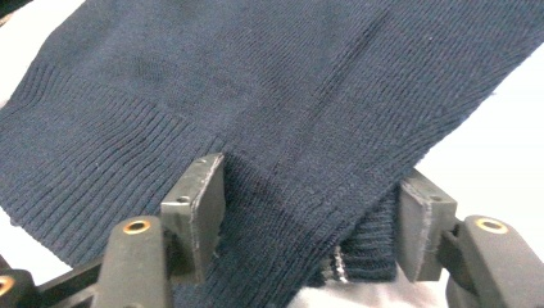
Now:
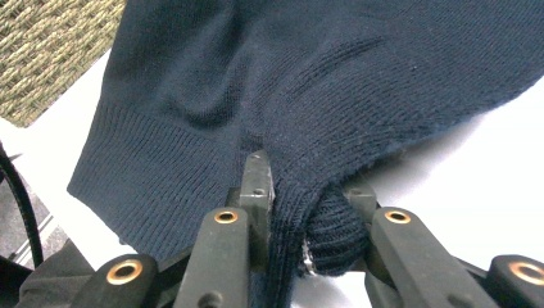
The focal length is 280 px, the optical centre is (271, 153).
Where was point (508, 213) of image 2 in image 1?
[510, 174]
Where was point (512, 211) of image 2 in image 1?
[515, 171]
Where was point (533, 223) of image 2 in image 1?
[539, 185]
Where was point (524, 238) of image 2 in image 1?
[529, 202]
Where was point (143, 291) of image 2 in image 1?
on the gripper
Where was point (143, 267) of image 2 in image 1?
on the gripper
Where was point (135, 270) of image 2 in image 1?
on the gripper
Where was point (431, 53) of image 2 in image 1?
out of view
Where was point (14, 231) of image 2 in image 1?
out of view
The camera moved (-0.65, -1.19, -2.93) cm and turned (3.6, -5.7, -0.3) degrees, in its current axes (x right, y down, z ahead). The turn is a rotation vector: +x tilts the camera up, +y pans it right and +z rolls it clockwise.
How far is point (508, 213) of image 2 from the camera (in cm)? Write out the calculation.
In image 1: (510, 174)
Lens distortion: small
Without the rotation = (510, 174) rotated by (-3.6, 5.7, 0.3) degrees = (565, 196)
Shift in x = 565 - 508 = 57 px
Pixels from centre = 565 - 271 = 294 px
Depth = (focal length * move right - pixels from centre * move ahead) / shift = (280 * (-0.65) - 294 * (-2.93)) / 57 = (-182 - (-861.42)) / 57 = 679.42 / 57 = 11.9 cm
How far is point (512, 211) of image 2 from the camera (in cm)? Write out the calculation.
In image 1: (515, 171)
Lens distortion: small
Without the rotation = (515, 171) rotated by (-3.6, 5.7, 0.3) degrees = (571, 193)
Shift in x = 571 - 512 = 59 px
Pixels from centre = 571 - 271 = 300 px
Depth = (focal length * move right - pixels from centre * move ahead) / shift = (280 * (-0.65) - 300 * (-2.93)) / 59 = (-182 - (-879)) / 59 = 697 / 59 = 11.8 cm
